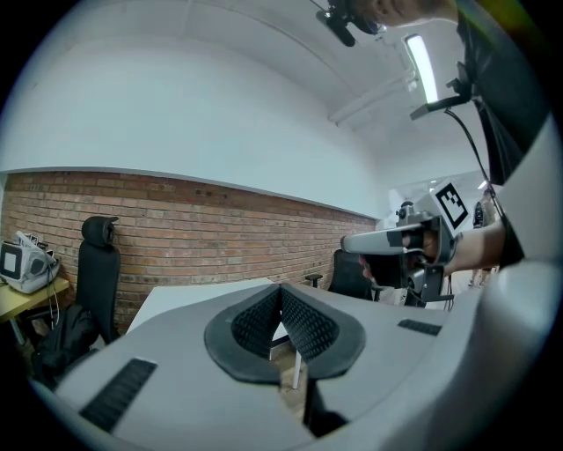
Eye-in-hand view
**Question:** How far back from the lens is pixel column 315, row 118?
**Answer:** about 142.7 centimeters

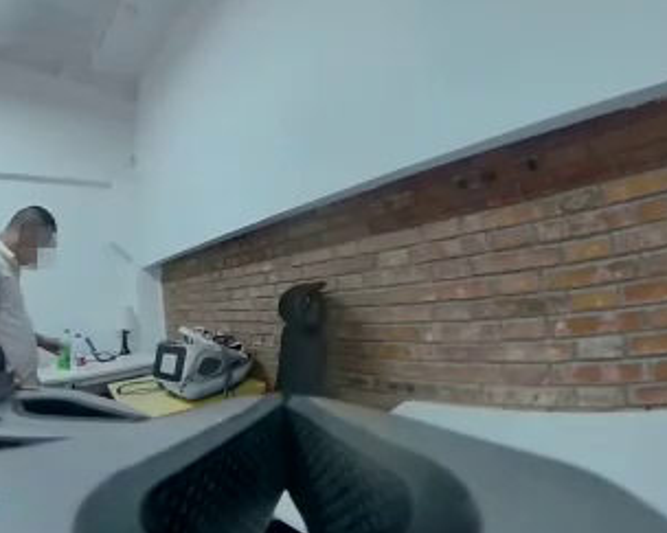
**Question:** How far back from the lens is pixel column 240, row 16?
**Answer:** about 130.2 centimeters

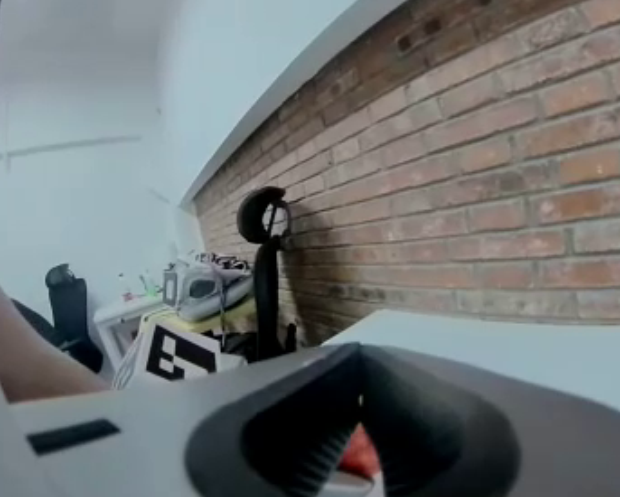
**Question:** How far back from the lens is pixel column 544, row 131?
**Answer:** about 29.9 centimeters

